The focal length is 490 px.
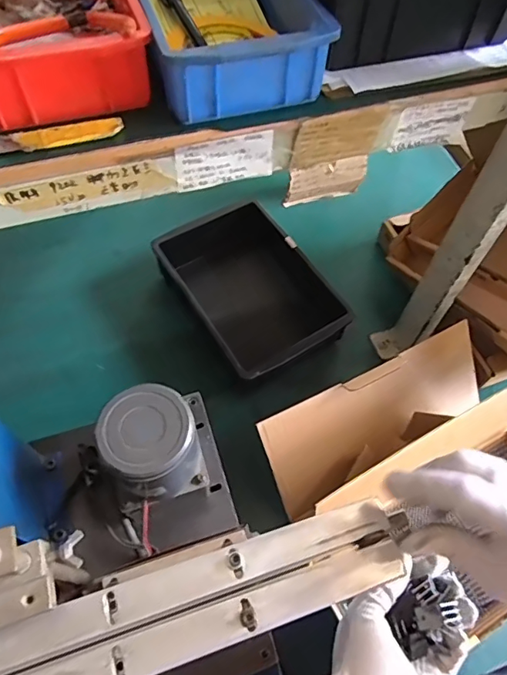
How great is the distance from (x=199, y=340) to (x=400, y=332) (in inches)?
12.79

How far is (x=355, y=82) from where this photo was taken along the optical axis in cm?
39.8

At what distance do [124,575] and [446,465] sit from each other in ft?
0.834

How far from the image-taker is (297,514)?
645 millimetres

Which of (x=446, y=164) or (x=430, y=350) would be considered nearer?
(x=430, y=350)

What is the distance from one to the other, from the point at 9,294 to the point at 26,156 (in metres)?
0.565

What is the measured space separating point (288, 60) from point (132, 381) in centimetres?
51.1

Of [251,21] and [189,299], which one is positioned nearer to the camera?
[251,21]

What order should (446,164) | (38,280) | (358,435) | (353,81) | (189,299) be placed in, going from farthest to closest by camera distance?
(446,164), (38,280), (189,299), (358,435), (353,81)

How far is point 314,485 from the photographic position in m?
0.643

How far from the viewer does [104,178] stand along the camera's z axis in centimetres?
38.4

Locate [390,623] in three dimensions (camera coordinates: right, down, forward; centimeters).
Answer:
(10.7, 22.3, 39.1)

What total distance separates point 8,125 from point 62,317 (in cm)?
56.1

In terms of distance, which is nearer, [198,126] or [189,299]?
[198,126]

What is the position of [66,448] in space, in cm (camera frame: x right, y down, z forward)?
(-19.1, 11.3, 51.2)

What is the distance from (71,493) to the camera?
48.0 centimetres

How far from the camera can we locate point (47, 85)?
345 millimetres

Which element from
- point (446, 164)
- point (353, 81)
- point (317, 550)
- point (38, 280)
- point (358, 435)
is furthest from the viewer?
point (446, 164)

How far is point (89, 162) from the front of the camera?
1.210 feet

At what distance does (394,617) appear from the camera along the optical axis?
1.289ft

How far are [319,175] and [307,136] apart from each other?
52mm

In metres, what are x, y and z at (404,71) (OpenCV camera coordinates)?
(0.131, -0.230, 0.411)

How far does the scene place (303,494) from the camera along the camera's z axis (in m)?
0.641
